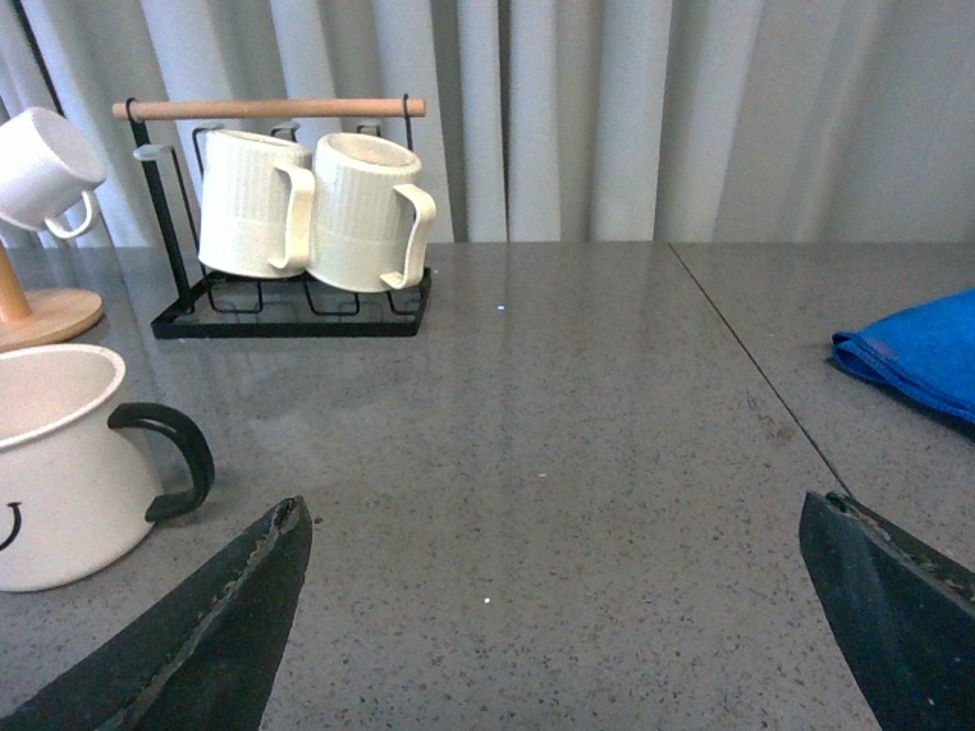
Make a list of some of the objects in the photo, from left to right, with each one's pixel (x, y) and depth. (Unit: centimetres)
1. wooden mug stand: [37, 317], 53.5 cm
2. white mug: [47, 165], 45.4 cm
3. white mug: [79, 486], 26.6 cm
4. black dish rack: [220, 305], 57.2 cm
5. white mug: [258, 191], 43.8 cm
6. white mug: [370, 223], 43.7 cm
7. blue cloth: [925, 352], 42.8 cm

